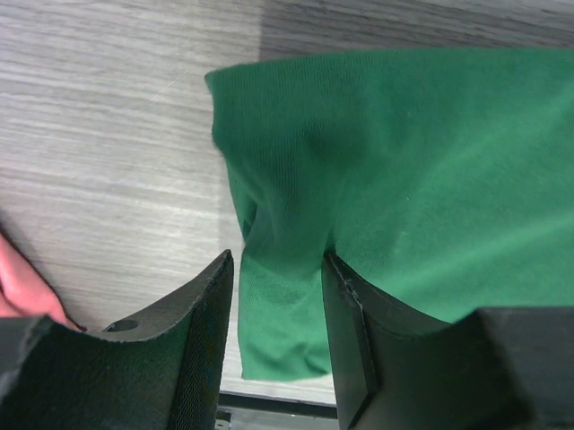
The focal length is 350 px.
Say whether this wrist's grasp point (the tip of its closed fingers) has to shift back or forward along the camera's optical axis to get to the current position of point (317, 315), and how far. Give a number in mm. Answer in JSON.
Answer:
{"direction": "forward", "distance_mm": 37}

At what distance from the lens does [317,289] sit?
172mm

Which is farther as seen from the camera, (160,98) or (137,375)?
(160,98)

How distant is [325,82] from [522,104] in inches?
2.69

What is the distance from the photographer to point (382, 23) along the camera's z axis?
0.113m

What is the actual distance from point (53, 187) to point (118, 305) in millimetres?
101

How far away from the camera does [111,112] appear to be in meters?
0.141

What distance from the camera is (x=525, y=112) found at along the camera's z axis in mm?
121

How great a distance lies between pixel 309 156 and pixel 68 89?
97 mm

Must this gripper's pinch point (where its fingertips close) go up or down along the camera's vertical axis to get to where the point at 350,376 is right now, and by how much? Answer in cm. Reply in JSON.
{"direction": "down", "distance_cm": 2.1}

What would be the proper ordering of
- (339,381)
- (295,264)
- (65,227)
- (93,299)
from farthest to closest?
(93,299), (65,227), (295,264), (339,381)

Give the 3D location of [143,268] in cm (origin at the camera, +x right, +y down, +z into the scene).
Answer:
(-8.5, 3.0, 20.8)

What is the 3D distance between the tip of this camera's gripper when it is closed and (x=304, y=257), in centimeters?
1.2

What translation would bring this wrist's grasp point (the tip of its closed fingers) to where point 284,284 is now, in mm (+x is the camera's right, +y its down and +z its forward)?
(2, 13, 15)

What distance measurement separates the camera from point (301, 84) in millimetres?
121

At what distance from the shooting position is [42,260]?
208 millimetres

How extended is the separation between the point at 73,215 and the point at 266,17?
14.0cm

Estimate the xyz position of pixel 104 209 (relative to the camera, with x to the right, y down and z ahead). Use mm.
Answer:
(-93, -4, 177)

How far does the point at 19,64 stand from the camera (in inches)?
5.10

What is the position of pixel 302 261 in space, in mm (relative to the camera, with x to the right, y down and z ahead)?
(7, 19, 155)

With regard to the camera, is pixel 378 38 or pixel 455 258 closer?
pixel 378 38

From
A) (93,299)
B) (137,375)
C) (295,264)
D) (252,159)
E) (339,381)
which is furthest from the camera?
(93,299)

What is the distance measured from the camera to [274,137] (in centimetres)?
12.8

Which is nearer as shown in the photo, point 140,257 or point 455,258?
point 455,258

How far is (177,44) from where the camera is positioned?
12.2 cm

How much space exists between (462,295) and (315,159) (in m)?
0.106

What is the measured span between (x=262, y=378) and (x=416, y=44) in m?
0.195
